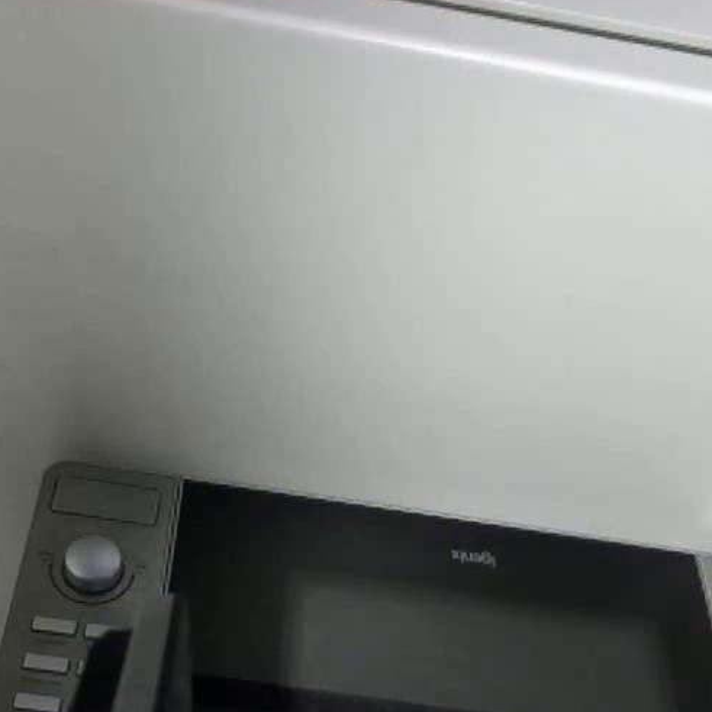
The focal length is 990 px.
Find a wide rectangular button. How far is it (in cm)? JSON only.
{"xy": [89, 496], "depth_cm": 56.3}
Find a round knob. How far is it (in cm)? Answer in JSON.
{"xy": [94, 561], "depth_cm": 52.2}
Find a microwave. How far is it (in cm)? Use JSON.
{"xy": [463, 667], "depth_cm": 53.6}
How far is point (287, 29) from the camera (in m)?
0.386
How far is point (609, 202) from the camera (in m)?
0.435
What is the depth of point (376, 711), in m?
0.513
